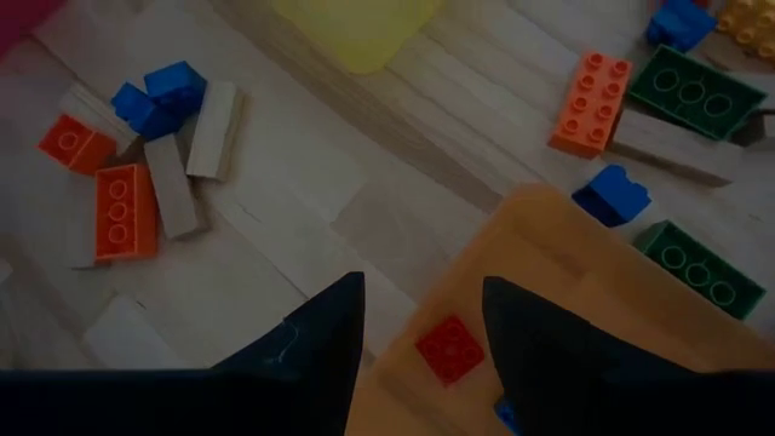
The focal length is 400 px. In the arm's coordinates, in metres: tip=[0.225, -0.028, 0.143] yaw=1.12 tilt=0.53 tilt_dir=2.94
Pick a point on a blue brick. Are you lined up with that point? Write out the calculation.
Blue brick: pixel (143, 115)
Where the gripper would land: (441, 283)
Gap right in the image ≈ -0.204 m
Gap up in the image ≈ 0.114 m
Image right, in the arm's axes = (cos(yaw), sin(yaw)) = (cos(1.12), sin(1.12)) = (0.436, 0.900)
Image up, in the arm's axes = (-sin(yaw), cos(yaw)) = (-0.900, 0.436)
Move = gap right * image right + gap up * image up = -0.204 * (0.436, 0.900) + 0.114 * (-0.900, 0.436) = (-0.192, -0.134) m
Target = tip + move = (0.225, -0.028) + (-0.192, -0.134) = (0.033, -0.162) m
Distance to move = sqrt((-0.192)^2 + (-0.134)^2) = 0.234 m
Lined up (within 0.02 m)? 0.234 >= 0.02, so no
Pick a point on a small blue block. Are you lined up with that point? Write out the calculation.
Small blue block: pixel (612, 199)
Where the gripper would land: (441, 283)
Gap right in the image ≈ 0.103 m
Gap up in the image ≈ 0.050 m
Image right, in the arm's axes = (cos(yaw), sin(yaw)) = (cos(1.12), sin(1.12)) = (0.436, 0.900)
Image up, in the arm's axes = (-sin(yaw), cos(yaw)) = (-0.900, 0.436)
Move = gap right * image right + gap up * image up = 0.103 * (0.436, 0.900) + 0.050 * (-0.900, 0.436) = (0.000, 0.114) m
Target = tip + move = (0.225, -0.028) + (0.000, 0.114) = (0.225, 0.086) m
Distance to move = sqrt(0.000^2 + 0.114^2) = 0.114 m
Lined up (within 0.02 m)? 0.114 >= 0.02, so no
